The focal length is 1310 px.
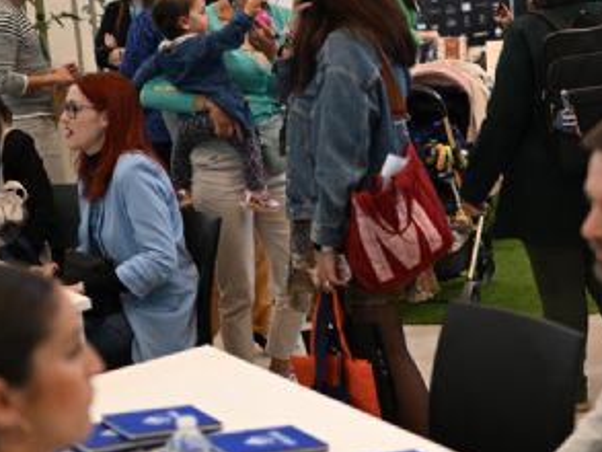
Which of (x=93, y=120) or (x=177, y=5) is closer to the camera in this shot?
(x=93, y=120)

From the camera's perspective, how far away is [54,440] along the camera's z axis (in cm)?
162

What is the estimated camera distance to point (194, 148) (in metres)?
4.72

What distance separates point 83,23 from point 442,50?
6.70 ft

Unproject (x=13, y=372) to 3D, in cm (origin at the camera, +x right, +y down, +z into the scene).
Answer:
(-34, 17, 157)

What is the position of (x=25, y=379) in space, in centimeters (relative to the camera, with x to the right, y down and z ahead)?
(-33, 18, 158)

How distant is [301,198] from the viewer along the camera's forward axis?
3819 mm

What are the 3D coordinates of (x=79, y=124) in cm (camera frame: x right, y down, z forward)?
(-63, -29, 379)

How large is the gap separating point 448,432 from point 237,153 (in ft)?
6.64

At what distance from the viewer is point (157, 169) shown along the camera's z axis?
384 centimetres

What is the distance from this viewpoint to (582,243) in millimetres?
4207

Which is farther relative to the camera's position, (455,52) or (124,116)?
(455,52)

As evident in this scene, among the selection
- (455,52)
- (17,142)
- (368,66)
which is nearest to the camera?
(368,66)

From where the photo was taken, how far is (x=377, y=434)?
2.57m

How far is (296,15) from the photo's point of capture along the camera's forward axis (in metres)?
3.71

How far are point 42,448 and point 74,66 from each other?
16.0 feet

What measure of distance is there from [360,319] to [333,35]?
821mm

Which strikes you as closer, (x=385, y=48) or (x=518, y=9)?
(x=385, y=48)

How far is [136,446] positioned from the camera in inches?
101

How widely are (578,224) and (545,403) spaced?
1.65 meters

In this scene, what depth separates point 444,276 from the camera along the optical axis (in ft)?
20.0

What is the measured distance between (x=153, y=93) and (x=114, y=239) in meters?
1.03

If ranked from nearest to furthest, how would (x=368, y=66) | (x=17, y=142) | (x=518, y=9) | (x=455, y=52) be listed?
(x=368, y=66)
(x=17, y=142)
(x=455, y=52)
(x=518, y=9)
